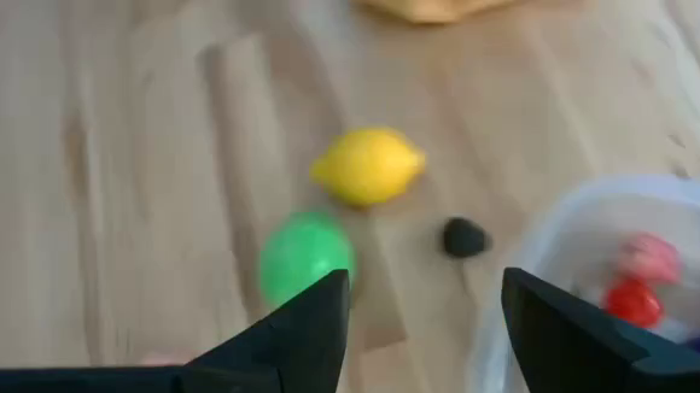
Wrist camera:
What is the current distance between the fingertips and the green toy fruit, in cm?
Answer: Estimated at 9.8 centimeters.
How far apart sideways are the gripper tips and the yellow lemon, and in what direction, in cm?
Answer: It comes to 2.2 centimeters left.
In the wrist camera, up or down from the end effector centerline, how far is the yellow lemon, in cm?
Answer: A correction of 1.1 centimeters up.
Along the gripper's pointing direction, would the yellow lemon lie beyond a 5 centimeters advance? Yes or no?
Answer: yes
